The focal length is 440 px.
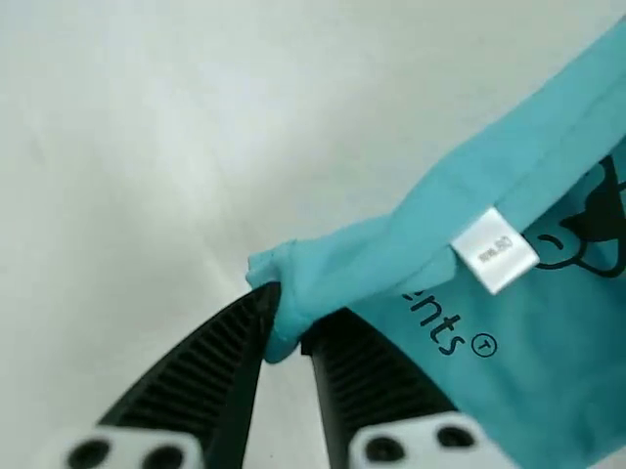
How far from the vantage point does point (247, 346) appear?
0.11 m

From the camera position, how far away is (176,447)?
0.07 meters

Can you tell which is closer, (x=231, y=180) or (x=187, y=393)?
(x=187, y=393)

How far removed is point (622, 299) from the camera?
0.667 ft

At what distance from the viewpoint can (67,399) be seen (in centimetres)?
28.9

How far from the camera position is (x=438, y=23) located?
0.23 m

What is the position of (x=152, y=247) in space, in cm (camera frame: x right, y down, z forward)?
(-9.8, 0.8, 27.1)

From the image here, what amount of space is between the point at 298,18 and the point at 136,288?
18.6cm

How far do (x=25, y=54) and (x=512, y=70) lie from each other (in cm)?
30.4

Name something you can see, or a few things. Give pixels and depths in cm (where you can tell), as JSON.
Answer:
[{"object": "teal shirt", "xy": [469, 331], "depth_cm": 21.8}, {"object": "small white label", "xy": [494, 256]}]

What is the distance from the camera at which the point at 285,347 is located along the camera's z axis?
0.12 m

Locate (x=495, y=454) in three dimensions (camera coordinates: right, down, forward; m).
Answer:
(0.029, 0.035, 0.071)

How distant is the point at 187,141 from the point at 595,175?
8.46 inches

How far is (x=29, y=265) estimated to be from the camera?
297 mm

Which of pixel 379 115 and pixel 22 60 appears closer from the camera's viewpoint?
pixel 379 115

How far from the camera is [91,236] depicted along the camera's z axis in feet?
0.93

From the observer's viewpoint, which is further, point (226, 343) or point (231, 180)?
point (231, 180)

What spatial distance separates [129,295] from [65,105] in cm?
13.2
